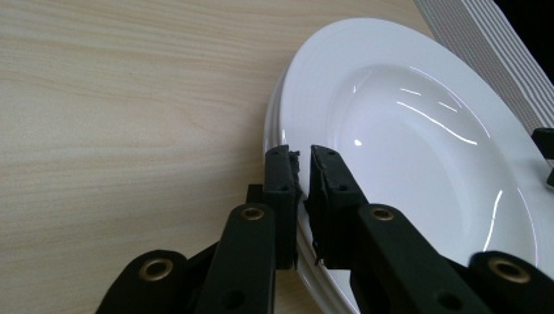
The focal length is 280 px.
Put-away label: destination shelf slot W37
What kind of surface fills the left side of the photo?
A light wood-grain tabletop
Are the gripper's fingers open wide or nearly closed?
Nearly closed
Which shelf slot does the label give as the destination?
W37
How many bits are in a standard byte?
Eight
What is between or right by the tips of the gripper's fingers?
The rim of a white dish
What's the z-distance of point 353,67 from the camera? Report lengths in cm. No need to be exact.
Looks like 18 cm.
